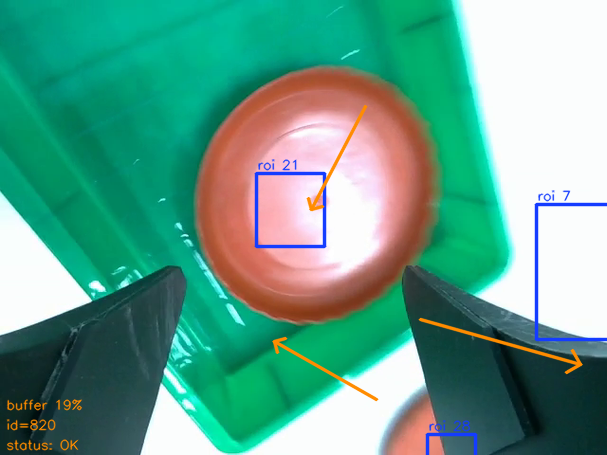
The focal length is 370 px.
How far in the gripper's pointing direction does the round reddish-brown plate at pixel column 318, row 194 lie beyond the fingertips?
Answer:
10.6 cm.
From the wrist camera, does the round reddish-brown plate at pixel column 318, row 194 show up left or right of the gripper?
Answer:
Right.
